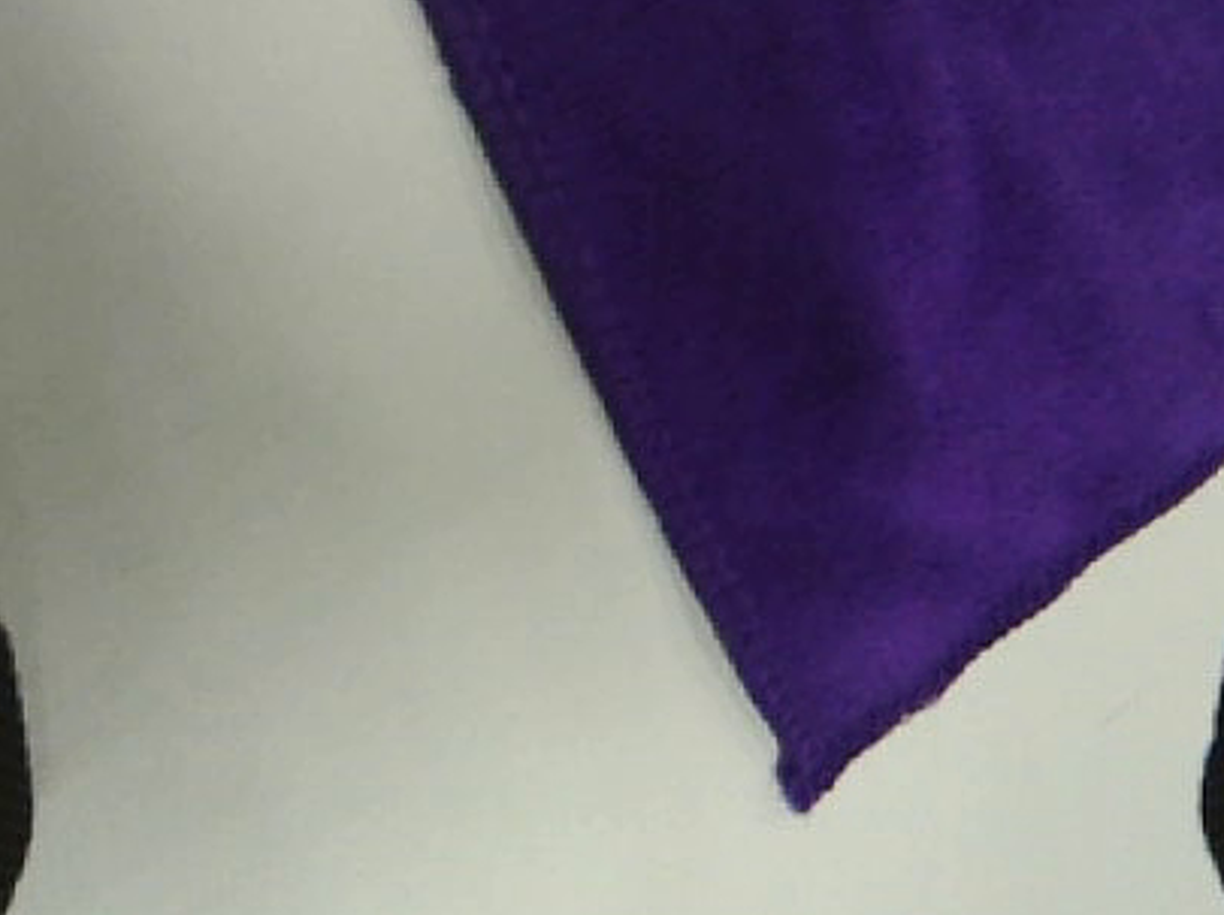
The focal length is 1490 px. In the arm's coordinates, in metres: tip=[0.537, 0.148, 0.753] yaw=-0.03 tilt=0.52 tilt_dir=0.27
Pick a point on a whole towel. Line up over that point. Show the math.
Whole towel: pixel (980, 73)
Spot straight below the gripper: (461, 591)
Offset right in the picture ≈ 0.066 m
Offset up in the picture ≈ 0.050 m
Picture right, in the arm's axes = (cos(yaw), sin(yaw)) = (cos(-0.03), sin(-0.03)) = (1.000, -0.030)
Picture up, in the arm's axes = (-sin(yaw), cos(yaw)) = (0.030, 1.000)
Move = offset right × picture right + offset up × picture up = 0.066 × (1.000, -0.030) + 0.050 × (0.030, 1.000) = (0.068, 0.048) m
New position = tip + move = (0.537, 0.148) + (0.068, 0.048) = (0.605, 0.196) m
Length of the move = √(0.068² + 0.048²) = 0.083 m
Lined up before moving (within 0.02 m)? 0.083 ≥ 0.02, so no
